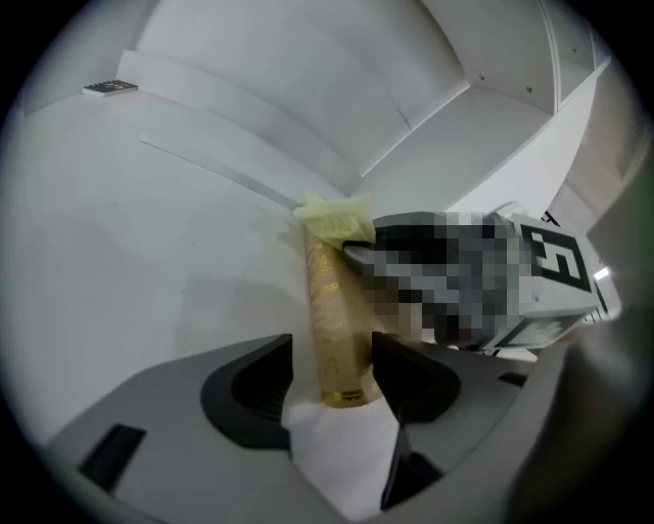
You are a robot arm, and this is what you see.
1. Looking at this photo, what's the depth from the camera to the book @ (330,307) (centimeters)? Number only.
12.1
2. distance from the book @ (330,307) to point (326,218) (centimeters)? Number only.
7.2
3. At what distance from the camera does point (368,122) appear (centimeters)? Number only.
29.3
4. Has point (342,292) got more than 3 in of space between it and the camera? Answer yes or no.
Yes
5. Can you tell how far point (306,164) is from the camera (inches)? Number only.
12.9
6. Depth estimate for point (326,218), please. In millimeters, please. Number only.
123
